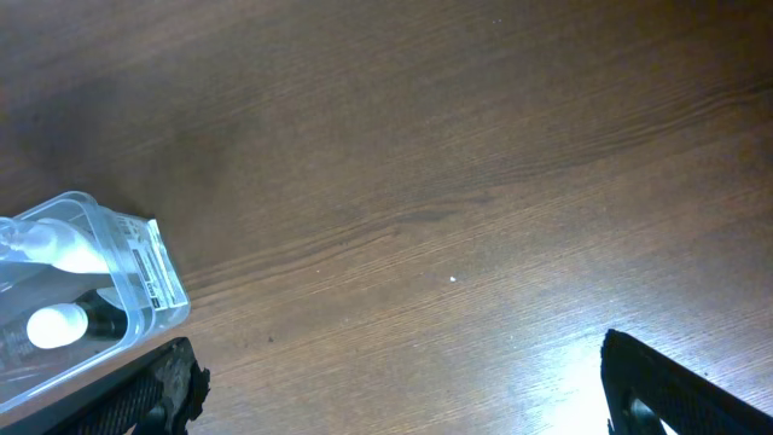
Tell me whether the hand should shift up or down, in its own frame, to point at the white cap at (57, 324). Down.
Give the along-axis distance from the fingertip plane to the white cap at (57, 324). About 150 mm.
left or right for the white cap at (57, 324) Left.
